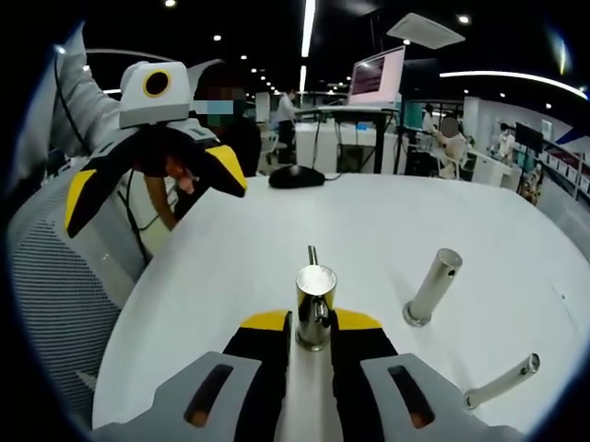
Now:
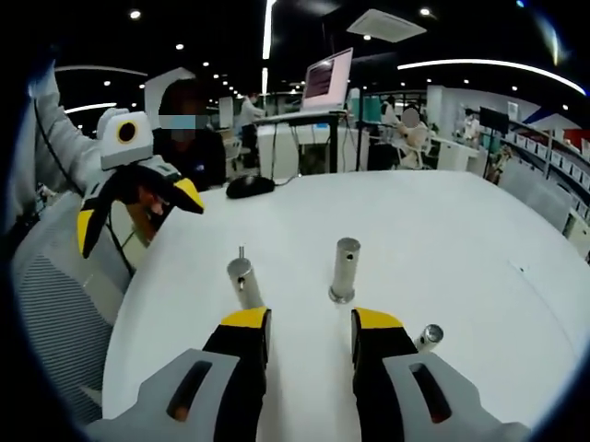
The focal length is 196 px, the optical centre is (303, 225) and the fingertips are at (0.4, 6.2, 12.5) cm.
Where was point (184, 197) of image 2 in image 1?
[220, 170]
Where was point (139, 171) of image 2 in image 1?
[167, 134]
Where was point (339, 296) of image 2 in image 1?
[415, 317]
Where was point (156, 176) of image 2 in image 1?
[186, 140]
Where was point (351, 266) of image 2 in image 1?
[446, 284]
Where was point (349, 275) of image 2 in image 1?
[439, 295]
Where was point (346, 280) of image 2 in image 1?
[432, 300]
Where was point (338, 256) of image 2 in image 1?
[433, 270]
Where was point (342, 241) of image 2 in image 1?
[443, 252]
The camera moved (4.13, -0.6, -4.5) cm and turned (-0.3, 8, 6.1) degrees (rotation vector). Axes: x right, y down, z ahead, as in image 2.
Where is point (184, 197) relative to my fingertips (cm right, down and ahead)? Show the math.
Match in image 1: (220, 170)
Lens distortion: large, but it mostly cancels out here
Corrected for the turn = (220, 170) rotated by (0.3, -8, -6.1) degrees = (179, 176)
Disparity in y = 176 - 197 = -21 px
Pixels from centre = 176 - 225 = -49 px
Depth = (focal length * move down - pixels from centre * move ahead) / disparity = (196 * (-0.6) - (-49) * (-4.5)) / (-21) = (-117.6 - 220.5) / (-21) = -338.1 / (-21) = 16.1 cm
Right of the camera: about -11.3 cm
Down from the camera: about -2.7 cm
From the fingertips = (right, down, depth) - fingertips = (-11.3, -2.7, 16.1) - (0.4, 6.2, 12.5) = (-11.7, -8.9, 3.6) cm
If I closed now, would that point be between the fingertips? no
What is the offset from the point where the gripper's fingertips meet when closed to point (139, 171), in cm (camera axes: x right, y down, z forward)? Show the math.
Match in image 1: (167, 134)
Lens distortion: large, but it mostly cancels out here
Corrected for the turn = (167, 134) rotated by (0.3, -8, -6.1) degrees = (111, 140)
Disparity in y = 140 - 171 = -31 px
Pixels from centre = 140 - 225 = -85 px
Depth = (focal length * move down - pixels from centre * move ahead) / disparity = (196 * (-0.6) - (-85) * (-4.5)) / (-31) = (-117.6 - 382.5) / (-31) = -500.1 / (-31) = 16.1 cm
Right of the camera: about -19.0 cm
Down from the camera: about -6.2 cm
From the fingertips = (right, down, depth) - fingertips = (-19.0, -6.2, 16.1) - (0.4, 6.2, 12.5) = (-19.4, -12.4, 3.6) cm
If I closed now, would that point be between the fingertips? no
